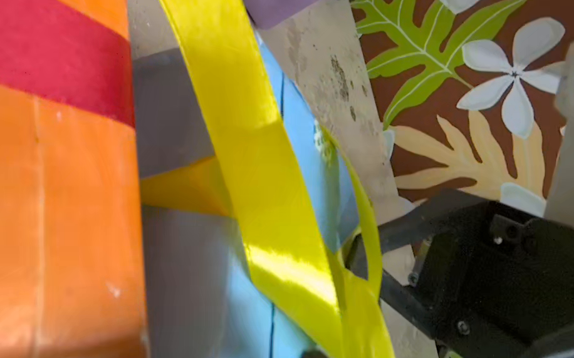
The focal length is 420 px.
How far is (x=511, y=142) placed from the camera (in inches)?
27.30

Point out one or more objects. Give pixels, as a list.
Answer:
- yellow ribbon (229,57)
- orange box (1,188)

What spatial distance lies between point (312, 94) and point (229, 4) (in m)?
0.35

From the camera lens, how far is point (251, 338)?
10.8 centimetres

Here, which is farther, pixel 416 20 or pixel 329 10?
pixel 416 20

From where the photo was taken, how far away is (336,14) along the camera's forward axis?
1.987ft

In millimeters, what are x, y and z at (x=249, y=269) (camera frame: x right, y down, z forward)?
(-10, 21, 110)

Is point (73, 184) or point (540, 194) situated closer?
point (73, 184)

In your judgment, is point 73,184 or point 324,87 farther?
point 324,87

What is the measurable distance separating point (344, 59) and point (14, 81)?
55.5cm

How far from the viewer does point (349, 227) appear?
0.580ft

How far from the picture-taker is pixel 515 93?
686 mm

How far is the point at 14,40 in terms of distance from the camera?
59 mm

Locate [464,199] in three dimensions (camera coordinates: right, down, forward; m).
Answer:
(0.078, 0.007, 0.226)

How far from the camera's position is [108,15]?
8.0cm

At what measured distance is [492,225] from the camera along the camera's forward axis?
0.758 ft

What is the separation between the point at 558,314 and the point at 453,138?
54.4 centimetres
